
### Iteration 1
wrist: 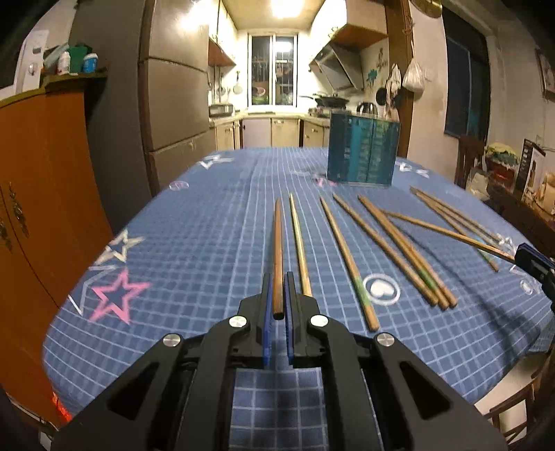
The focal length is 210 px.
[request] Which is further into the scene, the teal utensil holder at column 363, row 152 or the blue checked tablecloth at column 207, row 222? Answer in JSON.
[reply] {"result": "teal utensil holder"}
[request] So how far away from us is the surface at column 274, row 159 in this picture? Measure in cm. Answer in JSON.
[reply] {"result_cm": 56.2}
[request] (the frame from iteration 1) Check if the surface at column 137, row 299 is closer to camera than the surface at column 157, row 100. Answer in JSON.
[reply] {"result": true}
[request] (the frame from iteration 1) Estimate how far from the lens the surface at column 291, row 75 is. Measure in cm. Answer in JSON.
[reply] {"result_cm": 281.8}

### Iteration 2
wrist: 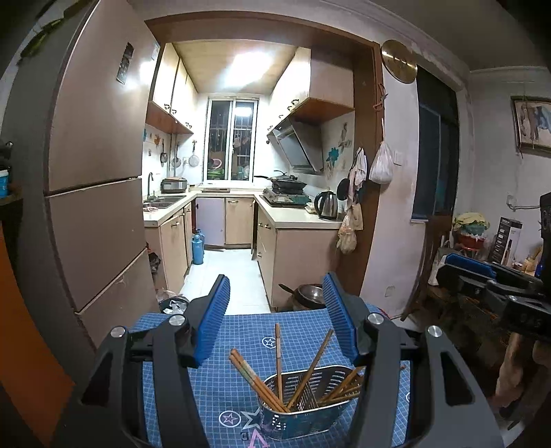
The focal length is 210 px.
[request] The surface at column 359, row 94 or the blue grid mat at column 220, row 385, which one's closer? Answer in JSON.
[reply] {"result": "blue grid mat at column 220, row 385"}
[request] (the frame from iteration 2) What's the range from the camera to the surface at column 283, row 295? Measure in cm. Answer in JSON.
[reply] {"result_cm": 163.8}
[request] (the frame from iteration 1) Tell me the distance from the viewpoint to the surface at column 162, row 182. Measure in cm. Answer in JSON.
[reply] {"result_cm": 68.3}
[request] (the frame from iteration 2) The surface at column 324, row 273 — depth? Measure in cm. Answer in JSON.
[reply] {"result_cm": 163.0}
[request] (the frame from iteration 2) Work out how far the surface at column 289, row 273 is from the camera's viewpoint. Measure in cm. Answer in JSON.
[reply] {"result_cm": 155.5}
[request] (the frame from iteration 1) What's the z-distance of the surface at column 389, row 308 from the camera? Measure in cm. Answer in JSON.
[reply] {"result_cm": 15.0}
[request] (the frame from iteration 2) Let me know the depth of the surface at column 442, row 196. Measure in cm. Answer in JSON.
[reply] {"result_cm": 150.6}
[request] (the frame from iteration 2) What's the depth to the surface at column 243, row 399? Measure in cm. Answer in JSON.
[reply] {"result_cm": 31.6}
